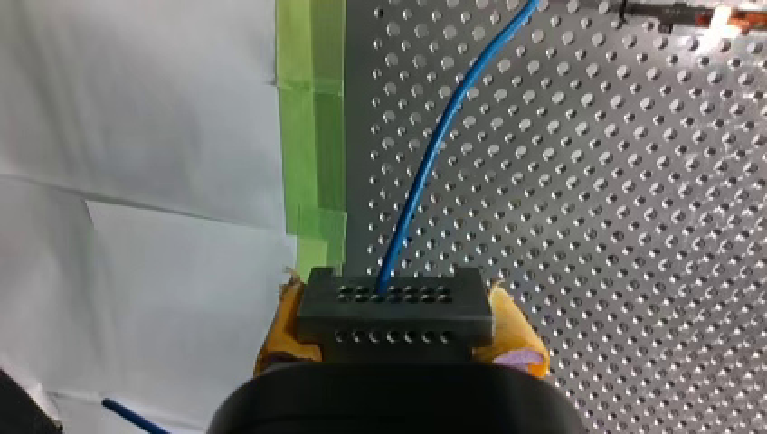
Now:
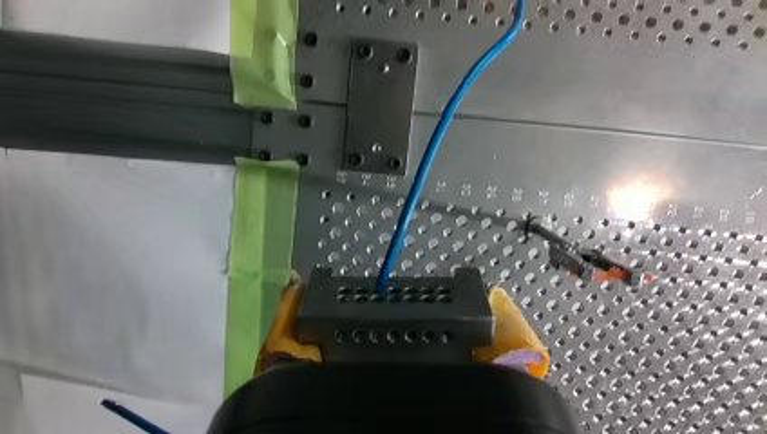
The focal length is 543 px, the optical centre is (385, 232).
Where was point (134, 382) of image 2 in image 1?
[197, 206]
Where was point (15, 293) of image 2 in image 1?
[65, 120]
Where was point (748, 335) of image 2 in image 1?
out of view
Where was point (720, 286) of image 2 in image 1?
out of view
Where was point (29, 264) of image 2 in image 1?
[73, 87]
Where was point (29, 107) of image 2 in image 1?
out of view
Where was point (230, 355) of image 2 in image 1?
[288, 175]
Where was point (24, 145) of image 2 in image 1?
out of view
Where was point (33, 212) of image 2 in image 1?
[66, 27]
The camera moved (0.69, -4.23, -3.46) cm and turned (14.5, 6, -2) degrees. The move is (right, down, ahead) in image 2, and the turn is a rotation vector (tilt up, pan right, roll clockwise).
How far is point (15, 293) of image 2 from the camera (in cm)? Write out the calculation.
Match in image 1: (65, 120)
Lens distortion: small
With the camera's turn undone = (65, 120) rotated by (-14.5, -6, 2) degrees = (-6, 244)
Disparity in y = 244 - 293 = -49 px
Pixels from centre = 244 - 232 = 12 px
Depth = (focal length * move down - pixels from centre * move ahead) / disparity = (543 * (-4.23) - 12 * (-3.46)) / (-49) = (-2296.89 - (-41.52)) / (-49) = -2255.37 / (-49) = 46.0 cm
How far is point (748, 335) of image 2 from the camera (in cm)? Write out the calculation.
Match in image 1: out of view, so can't triangulate
Estimated depth: about 43.8 cm
